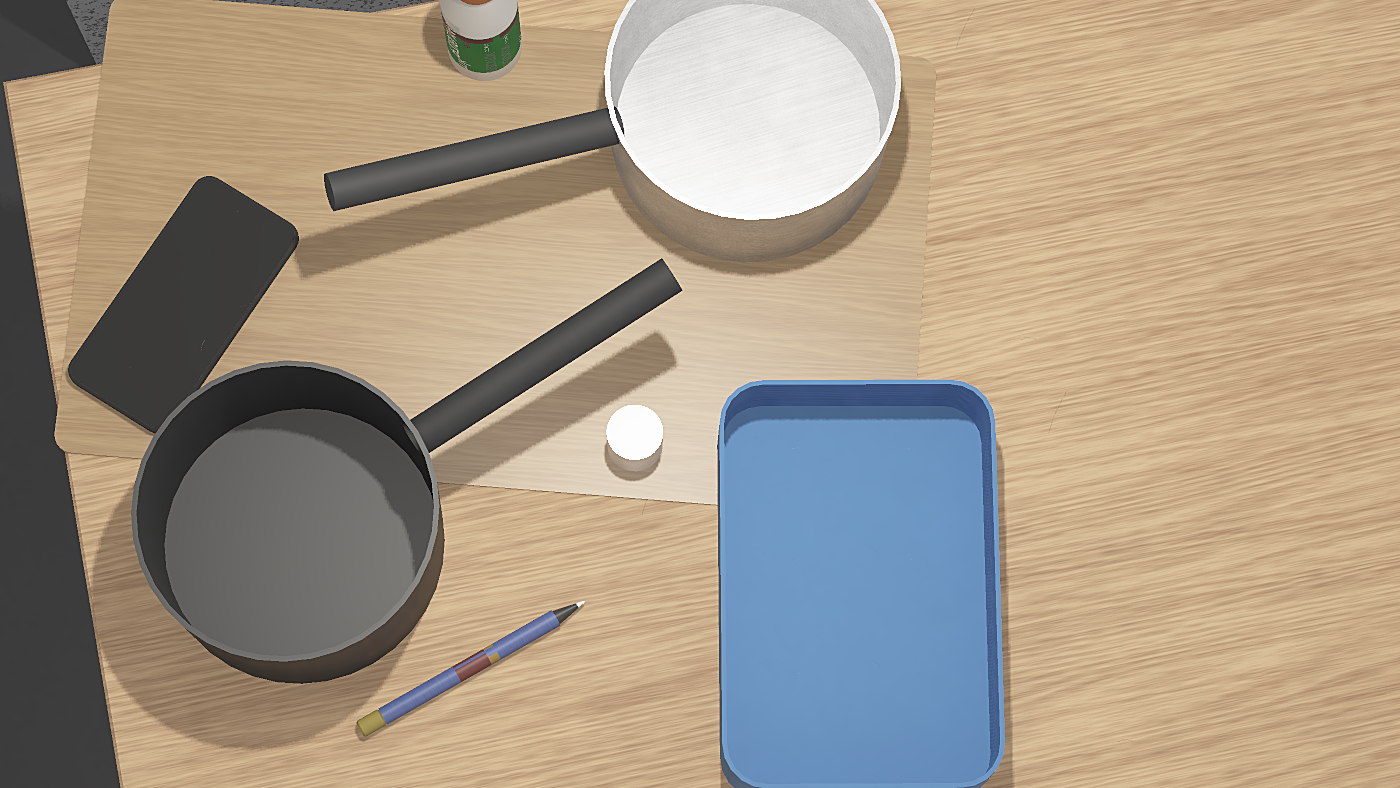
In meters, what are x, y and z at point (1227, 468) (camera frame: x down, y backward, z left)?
(0.044, -1.909, -0.310)

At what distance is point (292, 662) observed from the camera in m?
1.781

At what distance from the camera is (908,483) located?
6.229ft

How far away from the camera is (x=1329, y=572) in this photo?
6.217 ft

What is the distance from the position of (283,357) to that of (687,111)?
283 mm

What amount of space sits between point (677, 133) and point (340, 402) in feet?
0.860

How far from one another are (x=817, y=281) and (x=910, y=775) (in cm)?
29.9

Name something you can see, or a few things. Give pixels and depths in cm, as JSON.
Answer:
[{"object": "cylinder", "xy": [634, 437], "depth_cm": 187.4}, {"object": "pot", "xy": [323, 499], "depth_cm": 188.9}]

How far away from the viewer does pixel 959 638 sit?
187.7 cm

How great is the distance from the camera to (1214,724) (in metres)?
1.872

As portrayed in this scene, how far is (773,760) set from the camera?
6.096ft

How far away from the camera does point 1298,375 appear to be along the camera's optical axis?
192.3 cm

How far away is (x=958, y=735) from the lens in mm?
1863

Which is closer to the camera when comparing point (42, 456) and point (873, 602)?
point (873, 602)

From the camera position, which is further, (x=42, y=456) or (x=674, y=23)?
(x=42, y=456)

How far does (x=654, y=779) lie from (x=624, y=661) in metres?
0.070

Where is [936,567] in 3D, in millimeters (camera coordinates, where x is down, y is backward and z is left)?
(101, -1887, -137)
